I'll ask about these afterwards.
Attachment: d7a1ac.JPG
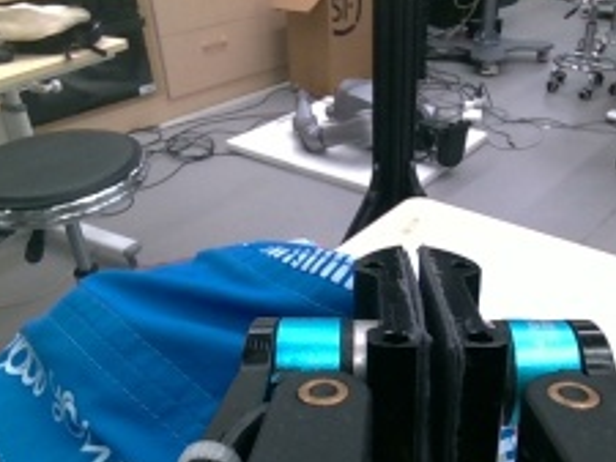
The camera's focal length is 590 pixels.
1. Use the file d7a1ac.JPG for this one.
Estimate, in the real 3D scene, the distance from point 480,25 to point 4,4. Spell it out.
two hundred sixty-eight centimetres
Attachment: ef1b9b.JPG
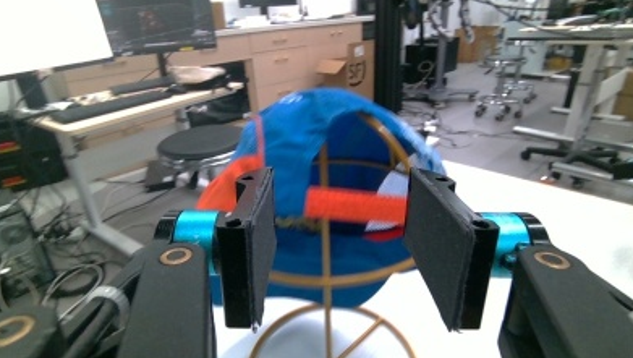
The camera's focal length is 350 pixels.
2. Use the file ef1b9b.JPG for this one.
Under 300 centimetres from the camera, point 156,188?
yep
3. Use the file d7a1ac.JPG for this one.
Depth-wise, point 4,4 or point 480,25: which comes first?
point 4,4
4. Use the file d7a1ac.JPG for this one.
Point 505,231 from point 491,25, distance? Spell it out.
three hundred thirty centimetres
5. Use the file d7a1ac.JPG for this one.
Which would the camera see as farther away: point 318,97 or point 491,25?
point 491,25
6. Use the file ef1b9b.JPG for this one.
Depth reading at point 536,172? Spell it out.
two hundred nine centimetres
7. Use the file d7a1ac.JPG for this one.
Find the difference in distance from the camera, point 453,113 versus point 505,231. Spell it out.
one hundred ninety-eight centimetres
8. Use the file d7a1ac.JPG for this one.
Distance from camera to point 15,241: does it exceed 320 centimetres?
nope
